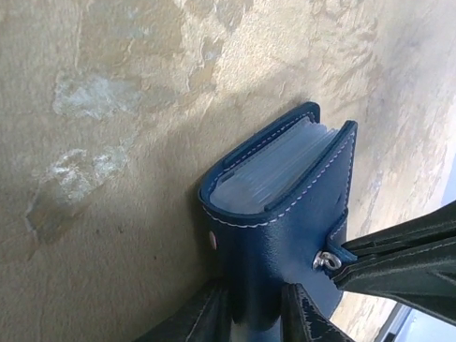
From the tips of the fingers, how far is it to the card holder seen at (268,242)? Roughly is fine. 4 cm.
